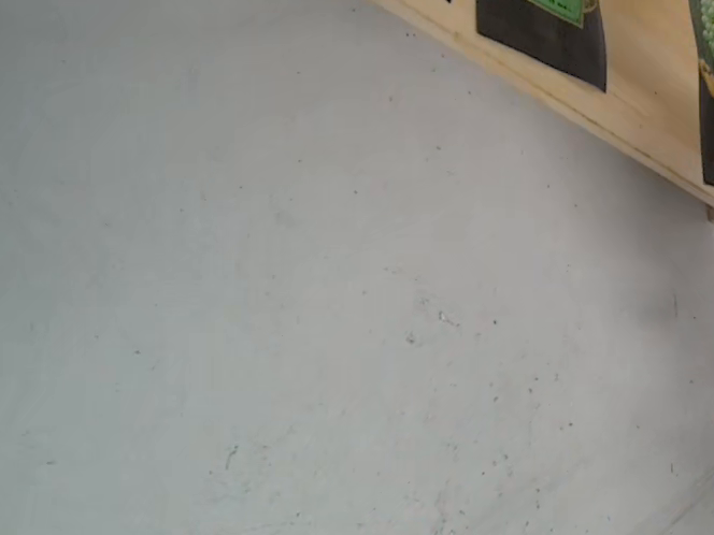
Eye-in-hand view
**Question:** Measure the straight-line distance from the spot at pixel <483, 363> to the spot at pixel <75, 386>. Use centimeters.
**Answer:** 14.1

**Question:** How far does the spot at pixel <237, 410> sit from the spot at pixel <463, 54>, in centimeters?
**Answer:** 14.3

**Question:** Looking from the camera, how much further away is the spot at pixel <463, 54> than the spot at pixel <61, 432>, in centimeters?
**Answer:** 6.0

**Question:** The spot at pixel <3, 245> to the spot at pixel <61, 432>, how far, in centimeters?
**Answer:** 4.5

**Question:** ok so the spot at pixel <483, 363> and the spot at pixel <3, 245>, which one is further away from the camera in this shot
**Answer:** spot at pixel <483, 363>

